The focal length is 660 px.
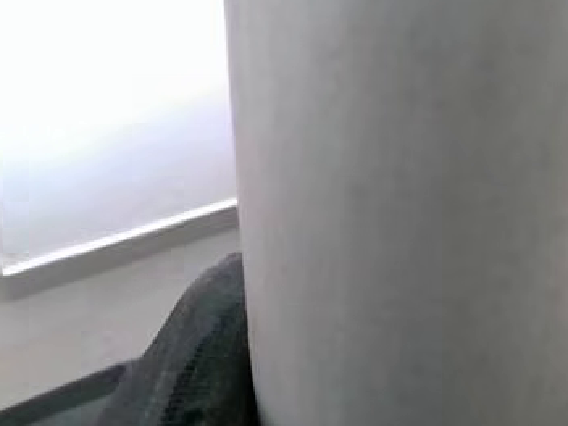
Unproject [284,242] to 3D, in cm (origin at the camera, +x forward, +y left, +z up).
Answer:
(5.6, 0.0, -0.3)

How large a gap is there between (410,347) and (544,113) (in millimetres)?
21

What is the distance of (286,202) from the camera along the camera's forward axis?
0.055m

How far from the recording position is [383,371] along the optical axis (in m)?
0.054

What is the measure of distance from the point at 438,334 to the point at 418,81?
0.79 inches

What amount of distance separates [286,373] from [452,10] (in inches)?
1.35

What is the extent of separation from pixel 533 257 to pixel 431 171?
11mm

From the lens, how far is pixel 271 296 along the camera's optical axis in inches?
2.29

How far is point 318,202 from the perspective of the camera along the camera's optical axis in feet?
0.173

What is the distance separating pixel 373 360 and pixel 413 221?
12mm

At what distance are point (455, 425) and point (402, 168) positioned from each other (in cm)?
2.3

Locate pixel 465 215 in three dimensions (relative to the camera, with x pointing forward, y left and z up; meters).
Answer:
(0.049, -0.014, 0.000)

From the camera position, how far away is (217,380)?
0.214ft

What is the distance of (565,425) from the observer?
58 mm

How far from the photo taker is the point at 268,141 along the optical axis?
5.4 cm

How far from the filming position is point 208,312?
7.4 centimetres

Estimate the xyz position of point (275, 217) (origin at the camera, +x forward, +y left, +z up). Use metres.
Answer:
(0.056, 0.001, 0.000)

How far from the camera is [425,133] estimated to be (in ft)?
0.158
